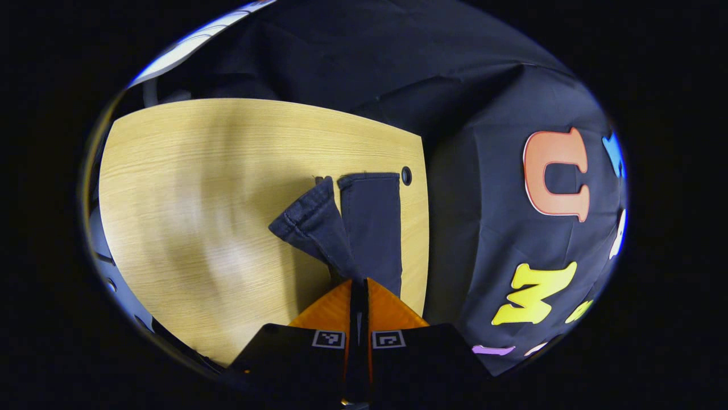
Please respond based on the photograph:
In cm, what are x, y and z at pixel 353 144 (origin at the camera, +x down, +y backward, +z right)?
(-13.9, -32.4, -1.9)

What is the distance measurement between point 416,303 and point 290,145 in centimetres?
72.7

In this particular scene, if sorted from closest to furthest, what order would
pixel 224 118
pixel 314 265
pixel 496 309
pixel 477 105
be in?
pixel 224 118 < pixel 314 265 < pixel 477 105 < pixel 496 309

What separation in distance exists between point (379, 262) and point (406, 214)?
0.577 ft

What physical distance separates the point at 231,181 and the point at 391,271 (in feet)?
1.29

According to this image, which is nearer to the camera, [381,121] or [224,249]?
[224,249]

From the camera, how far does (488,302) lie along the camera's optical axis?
48.5 cm

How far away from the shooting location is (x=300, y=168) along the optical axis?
0.25 meters

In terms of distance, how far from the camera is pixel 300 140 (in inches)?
9.57

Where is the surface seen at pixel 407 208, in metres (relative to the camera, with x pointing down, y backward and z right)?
(-0.002, -0.487, 0.120)

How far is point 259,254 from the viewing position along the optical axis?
20.6cm

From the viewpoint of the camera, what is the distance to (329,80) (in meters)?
0.49

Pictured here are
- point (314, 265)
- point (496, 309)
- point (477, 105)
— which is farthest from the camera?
point (496, 309)

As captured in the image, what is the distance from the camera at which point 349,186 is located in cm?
30.6

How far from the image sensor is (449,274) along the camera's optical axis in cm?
60.3

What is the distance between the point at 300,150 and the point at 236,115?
115 mm

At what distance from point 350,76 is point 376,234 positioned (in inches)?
23.61

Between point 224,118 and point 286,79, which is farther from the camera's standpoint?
point 286,79

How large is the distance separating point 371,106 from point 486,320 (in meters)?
1.11

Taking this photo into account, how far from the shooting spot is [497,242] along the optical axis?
0.46 metres

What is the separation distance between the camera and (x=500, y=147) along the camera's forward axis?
394mm

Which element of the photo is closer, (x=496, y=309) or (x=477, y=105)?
(x=477, y=105)

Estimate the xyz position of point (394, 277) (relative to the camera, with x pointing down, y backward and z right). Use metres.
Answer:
(0.199, -0.436, 0.081)
